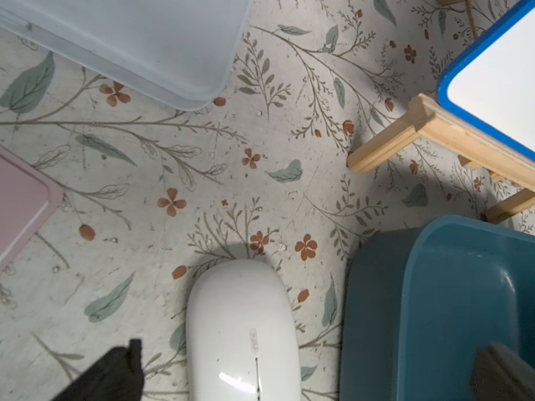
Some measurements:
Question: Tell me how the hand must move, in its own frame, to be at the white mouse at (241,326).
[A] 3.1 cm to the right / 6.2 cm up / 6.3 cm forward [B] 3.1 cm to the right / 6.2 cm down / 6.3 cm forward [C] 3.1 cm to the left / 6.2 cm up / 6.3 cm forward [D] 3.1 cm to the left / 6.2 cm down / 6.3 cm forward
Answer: [D] 3.1 cm to the left / 6.2 cm down / 6.3 cm forward

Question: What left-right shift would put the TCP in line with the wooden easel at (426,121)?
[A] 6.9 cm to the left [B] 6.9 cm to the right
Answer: [B] 6.9 cm to the right

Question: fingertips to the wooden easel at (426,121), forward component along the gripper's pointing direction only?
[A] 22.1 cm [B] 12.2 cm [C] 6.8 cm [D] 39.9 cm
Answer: [B] 12.2 cm

